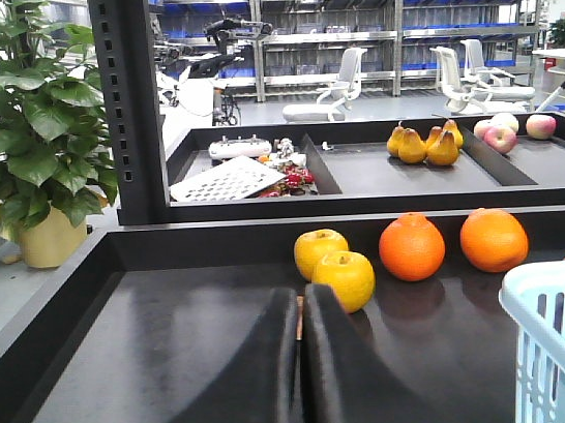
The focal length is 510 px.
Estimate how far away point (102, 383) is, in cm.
54.1
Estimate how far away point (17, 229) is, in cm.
206.5
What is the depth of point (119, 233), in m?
0.777
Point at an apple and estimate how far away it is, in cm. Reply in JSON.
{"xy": [540, 126], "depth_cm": 148.7}
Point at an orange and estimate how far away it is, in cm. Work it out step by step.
Position in the image: (411, 245)
Edges: (389, 225), (435, 271)
Size in the image = √((435 − 389)² + (271 − 225)²) = 65 px
Real size ≈ 9.0 cm
Distance = focal length × real size ÷ size in the image = 510 × 9.0 ÷ 65 = 70.6 cm
